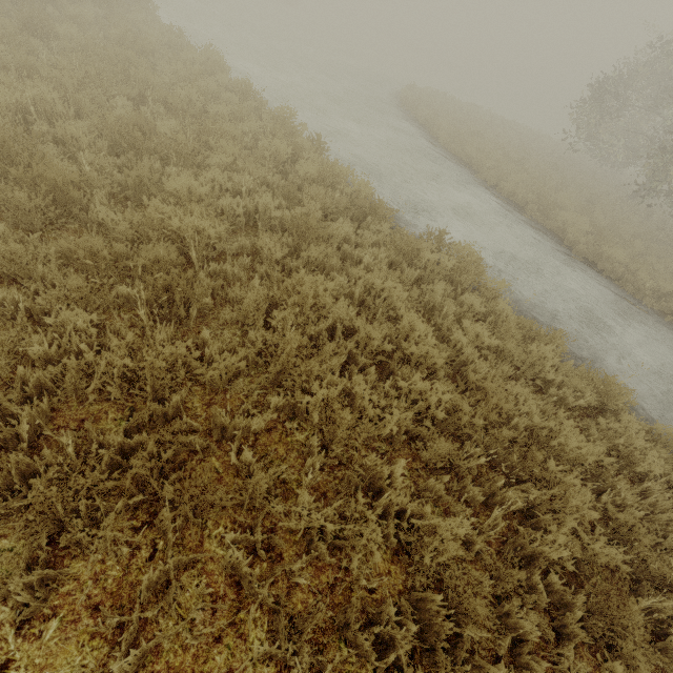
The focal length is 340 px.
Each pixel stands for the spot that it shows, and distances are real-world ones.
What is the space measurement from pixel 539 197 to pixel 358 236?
10915 millimetres

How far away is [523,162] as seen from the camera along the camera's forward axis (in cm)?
1719

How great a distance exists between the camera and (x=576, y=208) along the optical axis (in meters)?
13.6

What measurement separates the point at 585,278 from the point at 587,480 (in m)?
7.75

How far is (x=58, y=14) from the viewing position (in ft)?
28.6

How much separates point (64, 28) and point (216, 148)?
5233 millimetres

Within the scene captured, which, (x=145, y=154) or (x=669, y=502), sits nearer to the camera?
(x=669, y=502)

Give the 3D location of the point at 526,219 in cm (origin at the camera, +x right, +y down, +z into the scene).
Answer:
(669, -413, 1185)

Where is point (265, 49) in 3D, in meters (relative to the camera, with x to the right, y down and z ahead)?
(-3.78, -15.27, 17.94)

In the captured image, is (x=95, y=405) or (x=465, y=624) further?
(x=95, y=405)

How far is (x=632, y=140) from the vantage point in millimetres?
18953

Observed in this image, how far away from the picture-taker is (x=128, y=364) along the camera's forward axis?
2.82 meters

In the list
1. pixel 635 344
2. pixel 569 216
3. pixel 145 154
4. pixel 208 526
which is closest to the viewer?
pixel 208 526

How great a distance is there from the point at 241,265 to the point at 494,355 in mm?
3909

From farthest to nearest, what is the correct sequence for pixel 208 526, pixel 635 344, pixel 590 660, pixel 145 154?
pixel 635 344 → pixel 145 154 → pixel 590 660 → pixel 208 526

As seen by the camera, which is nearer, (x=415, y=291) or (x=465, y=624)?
(x=465, y=624)

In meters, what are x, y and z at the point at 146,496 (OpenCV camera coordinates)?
(-1.35, 1.14, 2.40)

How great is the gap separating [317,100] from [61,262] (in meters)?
13.9

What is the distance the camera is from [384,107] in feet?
56.2

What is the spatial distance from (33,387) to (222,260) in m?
2.76

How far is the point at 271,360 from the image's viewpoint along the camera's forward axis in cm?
364

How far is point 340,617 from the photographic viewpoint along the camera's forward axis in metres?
2.50

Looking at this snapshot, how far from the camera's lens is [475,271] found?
20.1 feet
